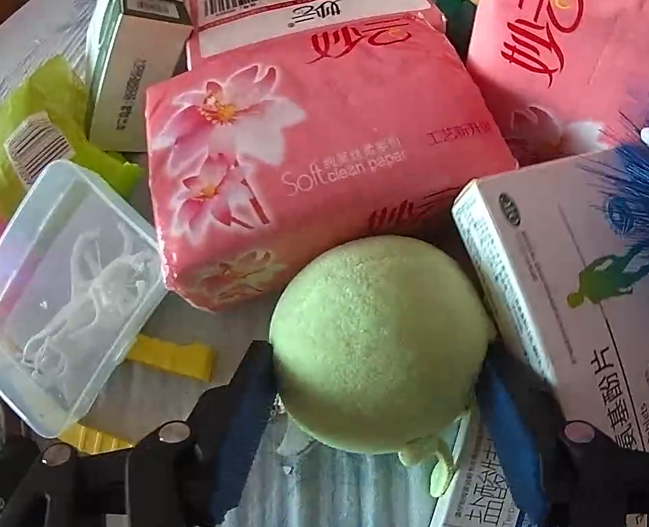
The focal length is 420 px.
### Give me the direct distance from the white medicine box seen at [592, 301] to the green plush ball seen at [380, 342]. (in meters) A rough figure will do.
0.06 m

### From this vantage point, how far off is pixel [76, 297] (meters)? A rough figure will do.
Maybe 0.14 m.

### Out of pixel [595, 439] and pixel [542, 186], which is closer in?
It's pixel [595, 439].

